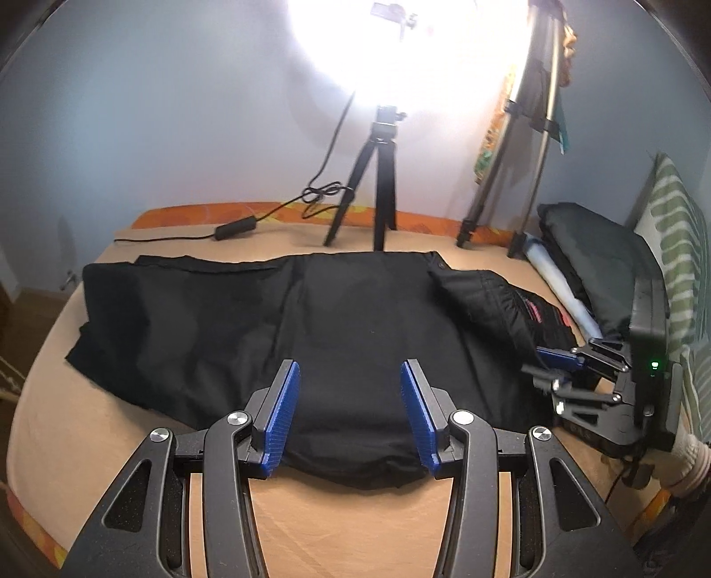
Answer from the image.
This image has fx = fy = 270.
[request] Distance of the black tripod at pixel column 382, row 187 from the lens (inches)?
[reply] 11.7 inches
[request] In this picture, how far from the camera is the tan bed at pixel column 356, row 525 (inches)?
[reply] 5.5 inches
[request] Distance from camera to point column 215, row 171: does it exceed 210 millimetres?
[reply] Yep
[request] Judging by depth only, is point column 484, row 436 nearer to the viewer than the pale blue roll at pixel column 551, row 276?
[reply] Yep
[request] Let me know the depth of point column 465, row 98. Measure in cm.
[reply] 31.3 centimetres
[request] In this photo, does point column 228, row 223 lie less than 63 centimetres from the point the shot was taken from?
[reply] Yep
